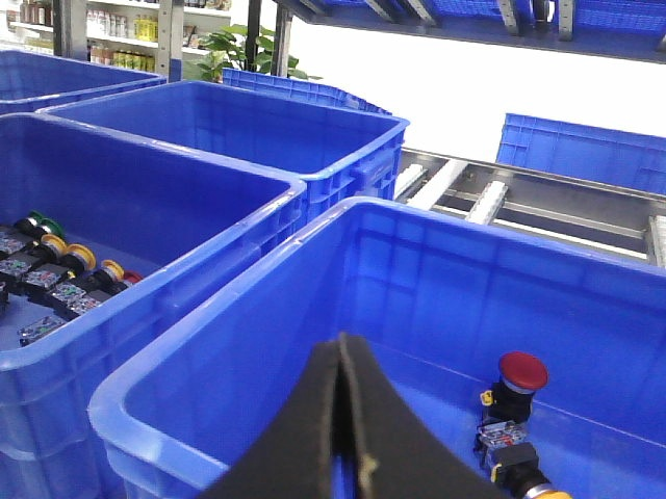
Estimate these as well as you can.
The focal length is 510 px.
From the camera, how far is the point at (154, 482)? Round it. Reply in plain English.
Answer: Maybe 0.23m.
From the camera, how far is the point at (487, 482)? Round it. Reply in plain English.
Answer: I'd estimate 0.06m.
Of the point at (94, 305) and the point at (643, 421), which lies nearer to the camera? Reply in plain English.
Answer: That's the point at (643, 421).
Depth estimate for the point at (250, 260), please. Round it. Reply in plain English.
Answer: About 0.44m.
